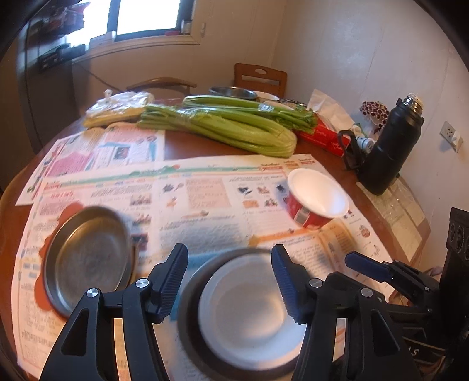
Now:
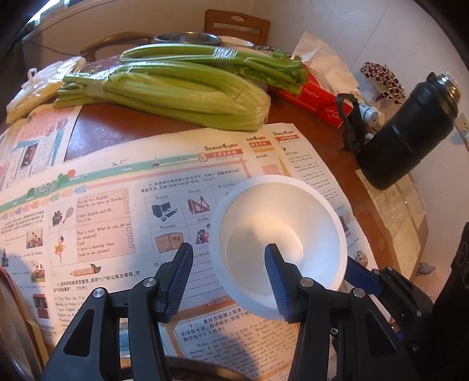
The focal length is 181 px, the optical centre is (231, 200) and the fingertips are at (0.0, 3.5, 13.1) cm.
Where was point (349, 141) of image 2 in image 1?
[348, 162]
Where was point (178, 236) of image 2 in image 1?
[255, 202]
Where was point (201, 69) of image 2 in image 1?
[254, 117]
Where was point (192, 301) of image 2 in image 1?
[265, 231]
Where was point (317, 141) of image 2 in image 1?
[327, 165]
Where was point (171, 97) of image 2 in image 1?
[239, 133]
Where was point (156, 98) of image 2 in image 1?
[230, 133]
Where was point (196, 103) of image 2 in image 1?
[254, 138]
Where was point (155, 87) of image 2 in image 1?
[228, 126]
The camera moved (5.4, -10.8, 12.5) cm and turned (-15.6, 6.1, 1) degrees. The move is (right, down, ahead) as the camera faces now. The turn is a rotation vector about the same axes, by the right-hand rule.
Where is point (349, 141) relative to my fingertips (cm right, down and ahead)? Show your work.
In image 1: (348, 162)
Lens distortion: significant, but it mostly cancels in the depth
With the camera's turn undone = (348, 162) rotated by (15.6, -6.1, -1) degrees = (331, 108)
Shift in y = 108 - 141 = -33 px
Pixels from centre = 108 - 200 = -92 px
Depth = (focal length · move down - pixels from centre · move ahead) / shift = (181 · (-10.8) - (-92) · 12.5) / (-33) = (-1954.8 - (-1150)) / (-33) = -804.8 / (-33) = 24.4 cm
Right of the camera ≈ 19.7 cm
Down from the camera ≈ -9.8 cm
Offset = (right, down, depth) - fingertips = (19.7, -9.8, 24.4) - (0.0, 3.5, 13.1) = (19.7, -13.3, 11.3) cm
Between the fingers? no
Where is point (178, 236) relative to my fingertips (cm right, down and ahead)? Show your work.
In image 1: (255, 202)
Lens distortion: small
With the camera's turn undone = (255, 202) rotated by (15.6, -6.1, -1) degrees = (236, 152)
Shift in y = 152 - 236 = -84 px
Pixels from centre = 152 - 200 = -48 px
Depth = (focal length · move down - pixels from centre · move ahead) / shift = (181 · (-10.8) - (-48) · 12.5) / (-84) = (-1954.8 - (-600)) / (-84) = -1354.8 / (-84) = 16.1 cm
Right of the camera ≈ -4.9 cm
Down from the camera ≈ 3.3 cm
Offset = (right, down, depth) - fingertips = (-4.9, 3.3, 16.1) - (0.0, 3.5, 13.1) = (-4.9, -0.2, 3.0) cm
Between the fingers? no
